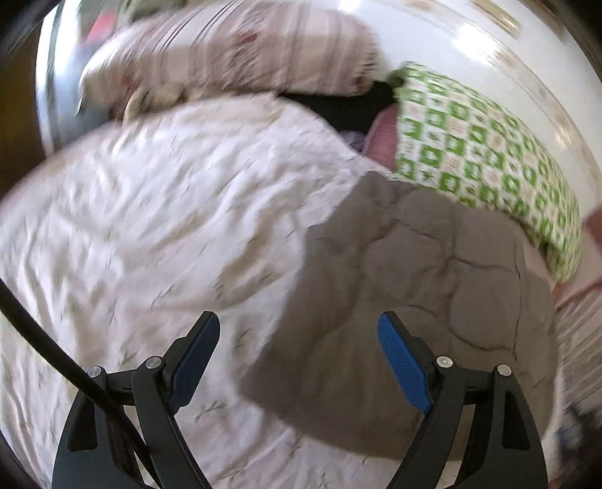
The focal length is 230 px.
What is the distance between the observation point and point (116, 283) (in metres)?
0.163

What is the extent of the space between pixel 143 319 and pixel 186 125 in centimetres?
36.3

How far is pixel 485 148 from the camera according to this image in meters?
0.303

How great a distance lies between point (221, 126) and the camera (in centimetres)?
37.2

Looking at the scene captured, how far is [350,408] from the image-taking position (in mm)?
139

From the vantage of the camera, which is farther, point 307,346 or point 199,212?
point 199,212

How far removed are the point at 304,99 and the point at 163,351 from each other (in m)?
0.516

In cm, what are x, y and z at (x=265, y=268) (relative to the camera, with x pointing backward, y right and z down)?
(-23.2, -3.4, 1.7)

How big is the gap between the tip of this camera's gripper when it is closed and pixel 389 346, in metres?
0.055

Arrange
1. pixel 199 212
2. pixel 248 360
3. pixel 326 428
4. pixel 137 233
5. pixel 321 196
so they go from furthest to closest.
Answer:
pixel 321 196
pixel 199 212
pixel 137 233
pixel 248 360
pixel 326 428

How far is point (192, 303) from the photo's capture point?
180mm

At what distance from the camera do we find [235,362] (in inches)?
6.55

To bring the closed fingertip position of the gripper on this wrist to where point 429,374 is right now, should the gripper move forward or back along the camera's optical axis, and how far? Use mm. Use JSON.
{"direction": "back", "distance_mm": 68}

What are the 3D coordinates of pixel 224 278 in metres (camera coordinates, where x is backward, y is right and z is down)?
(-0.204, -0.069, 0.025)

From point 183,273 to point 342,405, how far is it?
176 mm

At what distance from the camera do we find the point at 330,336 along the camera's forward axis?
161 mm

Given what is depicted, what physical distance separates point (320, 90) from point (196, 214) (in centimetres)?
37.7

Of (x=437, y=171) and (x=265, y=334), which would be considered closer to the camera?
(x=265, y=334)

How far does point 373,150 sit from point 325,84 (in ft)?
0.587

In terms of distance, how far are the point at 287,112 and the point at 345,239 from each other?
1.183 feet

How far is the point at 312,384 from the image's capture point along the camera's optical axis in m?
0.147

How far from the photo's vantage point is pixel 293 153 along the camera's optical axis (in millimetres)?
381

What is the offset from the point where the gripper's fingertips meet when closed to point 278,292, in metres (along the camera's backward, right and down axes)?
(-0.091, -0.020, 0.005)

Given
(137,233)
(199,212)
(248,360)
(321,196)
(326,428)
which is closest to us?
(326,428)

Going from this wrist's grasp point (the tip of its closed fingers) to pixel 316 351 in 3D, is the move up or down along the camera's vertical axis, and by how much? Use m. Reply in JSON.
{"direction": "down", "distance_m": 0.038}

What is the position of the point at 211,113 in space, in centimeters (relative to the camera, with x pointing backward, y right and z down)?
(-37.2, -17.2, -27.1)

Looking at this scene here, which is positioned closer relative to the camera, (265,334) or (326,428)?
(326,428)
